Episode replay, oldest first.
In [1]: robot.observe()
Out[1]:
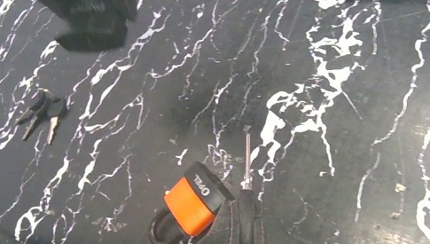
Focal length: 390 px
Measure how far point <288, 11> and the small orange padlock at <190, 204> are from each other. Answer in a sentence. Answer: Taking depth into account, point <288, 11> and the small orange padlock at <190, 204> are 206 mm apart.
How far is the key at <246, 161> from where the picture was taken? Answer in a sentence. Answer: The camera is separated from the key at <246, 161> by 313 mm.
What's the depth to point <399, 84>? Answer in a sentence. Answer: Looking through the camera, point <399, 84> is about 291 mm away.
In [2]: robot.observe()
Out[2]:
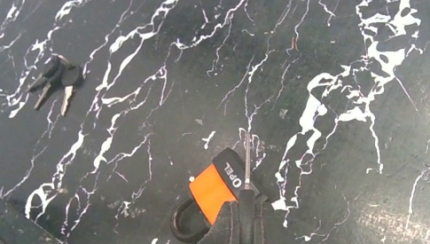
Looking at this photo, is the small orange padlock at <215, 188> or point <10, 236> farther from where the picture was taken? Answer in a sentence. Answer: Of the small orange padlock at <215, 188> and point <10, 236>, the one farther from the camera is point <10, 236>.
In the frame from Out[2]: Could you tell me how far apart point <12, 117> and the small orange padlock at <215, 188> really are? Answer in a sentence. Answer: The distance separating point <12, 117> and the small orange padlock at <215, 188> is roughly 269 mm.
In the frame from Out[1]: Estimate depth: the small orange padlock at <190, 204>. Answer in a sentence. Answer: The distance from the camera to the small orange padlock at <190, 204> is 293 mm.
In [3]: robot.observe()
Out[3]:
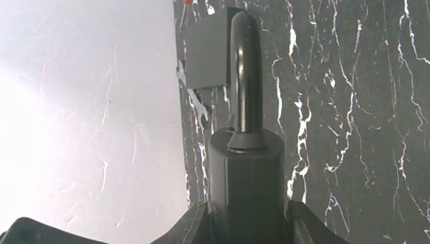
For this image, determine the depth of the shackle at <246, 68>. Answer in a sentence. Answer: The z-distance from the camera to the shackle at <246, 68> is 119 mm.
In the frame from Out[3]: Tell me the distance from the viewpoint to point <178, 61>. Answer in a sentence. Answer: Seen from the camera, point <178, 61> lies at a depth of 761 mm.
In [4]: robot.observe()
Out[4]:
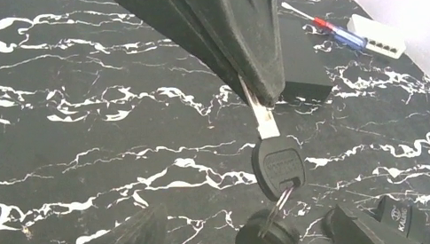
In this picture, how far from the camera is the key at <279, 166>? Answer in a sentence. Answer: The distance between the lens and the key at <279, 166> is 138 mm.
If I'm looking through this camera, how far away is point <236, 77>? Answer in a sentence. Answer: The camera depth at point <236, 77> is 145 mm.
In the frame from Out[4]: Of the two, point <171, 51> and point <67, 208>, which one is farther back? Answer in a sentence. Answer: Measured from the camera, the farther of point <171, 51> and point <67, 208> is point <171, 51>.
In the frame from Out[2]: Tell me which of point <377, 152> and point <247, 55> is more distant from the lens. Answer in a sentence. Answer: Comparing point <247, 55> and point <377, 152>, the more distant object is point <247, 55>.
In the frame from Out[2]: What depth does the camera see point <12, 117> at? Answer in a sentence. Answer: The camera sees point <12, 117> at a depth of 425 mm.
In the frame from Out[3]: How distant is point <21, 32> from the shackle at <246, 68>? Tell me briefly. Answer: Straight-line distance, the shackle at <246, 68> to point <21, 32>: 724 mm.
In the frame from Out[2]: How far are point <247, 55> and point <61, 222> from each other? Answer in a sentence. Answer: The Euclidean distance from point <247, 55> to point <61, 222> measures 215 mm.
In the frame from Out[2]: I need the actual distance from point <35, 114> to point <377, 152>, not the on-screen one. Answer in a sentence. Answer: The distance separating point <35, 114> and point <377, 152> is roughly 335 mm.
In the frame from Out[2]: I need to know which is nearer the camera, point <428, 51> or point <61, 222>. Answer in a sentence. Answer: Out of point <428, 51> and point <61, 222>, closest to the camera is point <428, 51>.
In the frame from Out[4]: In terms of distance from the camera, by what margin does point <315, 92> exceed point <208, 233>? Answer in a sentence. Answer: How much farther point <315, 92> is than point <208, 233> from the camera: 182 mm.
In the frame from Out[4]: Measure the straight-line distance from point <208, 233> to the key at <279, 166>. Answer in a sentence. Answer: The segment joining point <208, 233> and the key at <279, 166> has a length of 226 mm.
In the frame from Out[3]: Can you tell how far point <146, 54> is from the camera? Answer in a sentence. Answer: From the look of it, point <146, 54> is 819 mm from the camera.
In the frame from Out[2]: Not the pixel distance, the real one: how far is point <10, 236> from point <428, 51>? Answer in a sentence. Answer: The actual distance between point <10, 236> and point <428, 51> is close to 384 mm.
